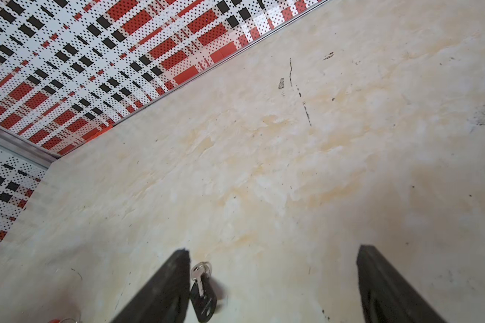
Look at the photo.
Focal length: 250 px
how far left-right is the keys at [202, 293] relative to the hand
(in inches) left 2.5 inches
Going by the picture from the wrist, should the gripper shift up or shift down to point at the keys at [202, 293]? down
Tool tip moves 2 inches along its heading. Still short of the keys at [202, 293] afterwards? yes
